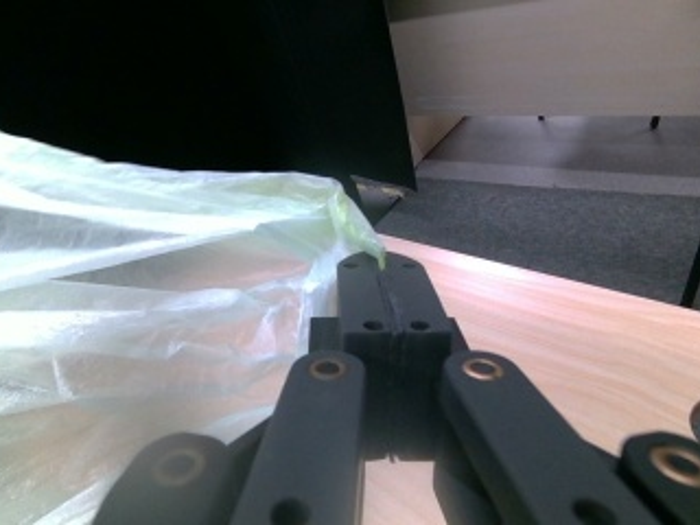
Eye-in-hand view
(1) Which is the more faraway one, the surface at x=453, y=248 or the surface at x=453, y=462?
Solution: The surface at x=453, y=248
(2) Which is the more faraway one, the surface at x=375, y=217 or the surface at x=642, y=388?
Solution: The surface at x=375, y=217
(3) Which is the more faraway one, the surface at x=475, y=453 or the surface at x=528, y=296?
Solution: The surface at x=528, y=296
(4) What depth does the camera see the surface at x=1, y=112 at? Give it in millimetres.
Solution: Approximately 1038mm
